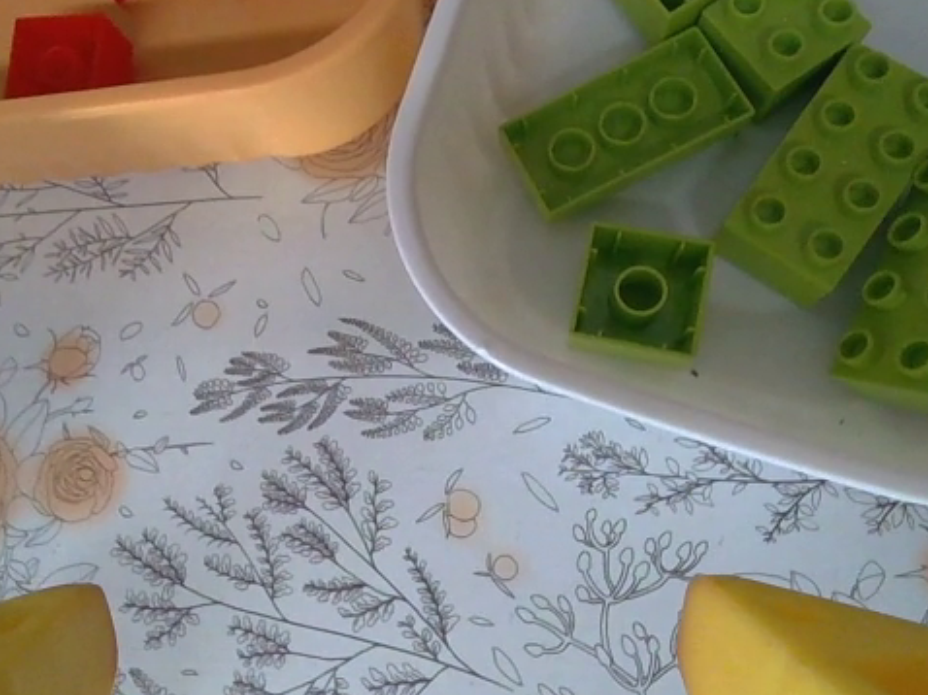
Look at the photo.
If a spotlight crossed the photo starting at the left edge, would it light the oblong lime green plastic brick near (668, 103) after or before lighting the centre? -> after
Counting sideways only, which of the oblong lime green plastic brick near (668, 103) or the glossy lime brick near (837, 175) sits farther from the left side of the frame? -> the glossy lime brick
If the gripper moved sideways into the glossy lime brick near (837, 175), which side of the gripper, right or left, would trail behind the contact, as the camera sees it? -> left
